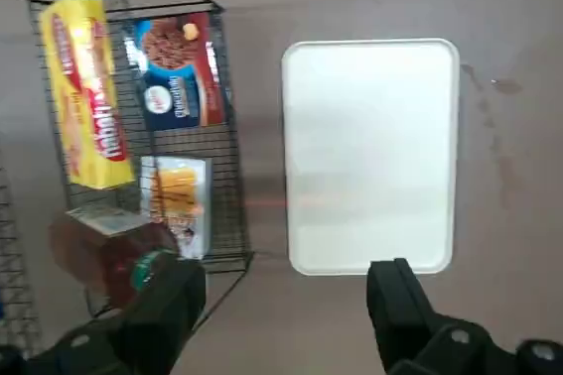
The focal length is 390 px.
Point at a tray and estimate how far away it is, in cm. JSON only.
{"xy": [369, 154], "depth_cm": 61.5}
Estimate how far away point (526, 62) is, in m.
0.589
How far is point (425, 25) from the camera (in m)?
0.583
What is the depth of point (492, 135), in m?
0.609
